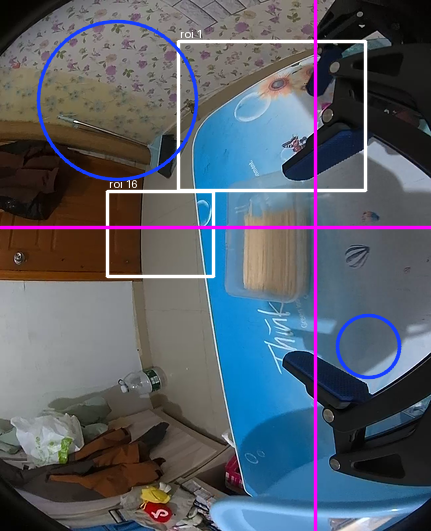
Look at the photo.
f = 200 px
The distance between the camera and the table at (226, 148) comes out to 20.4 cm.
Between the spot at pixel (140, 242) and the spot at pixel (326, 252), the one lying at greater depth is the spot at pixel (140, 242).
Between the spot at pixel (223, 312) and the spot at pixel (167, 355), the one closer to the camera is the spot at pixel (223, 312).
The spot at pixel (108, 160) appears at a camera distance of 121.7 cm.
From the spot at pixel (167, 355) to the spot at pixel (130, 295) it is 48.8 cm.
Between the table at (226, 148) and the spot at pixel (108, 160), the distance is 150.2 cm.
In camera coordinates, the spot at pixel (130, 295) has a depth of 131.7 cm.
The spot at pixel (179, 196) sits 114.9 cm from the camera.
